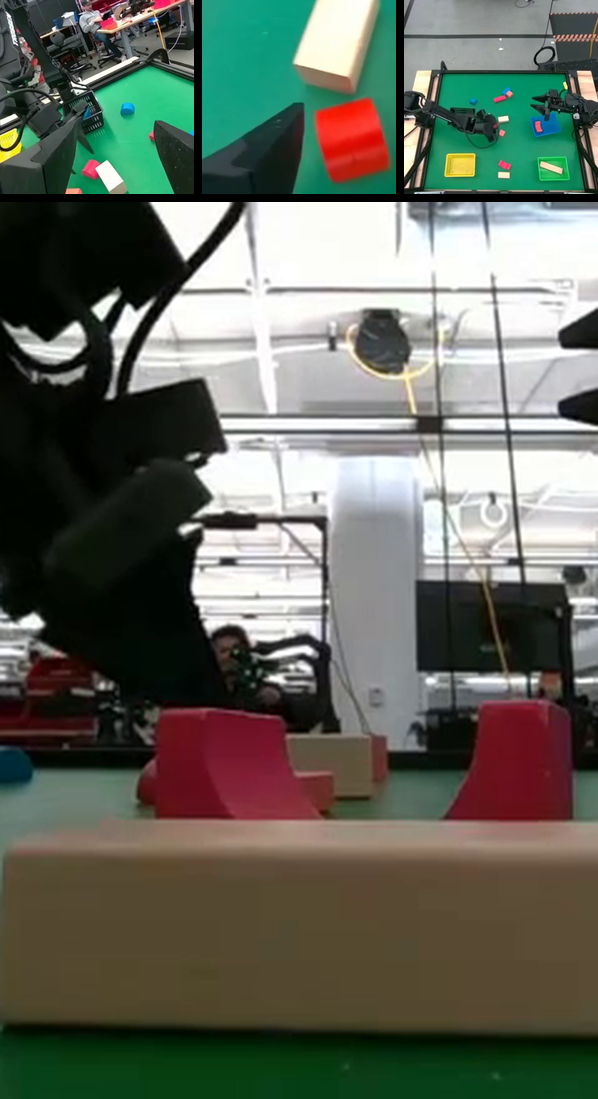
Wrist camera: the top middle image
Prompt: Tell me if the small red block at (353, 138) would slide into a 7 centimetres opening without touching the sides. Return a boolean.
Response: true

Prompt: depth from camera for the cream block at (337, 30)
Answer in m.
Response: 0.136 metres

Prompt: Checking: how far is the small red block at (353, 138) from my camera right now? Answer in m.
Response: 0.122 metres

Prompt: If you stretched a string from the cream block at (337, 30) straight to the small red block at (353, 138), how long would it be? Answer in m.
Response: 0.054 metres

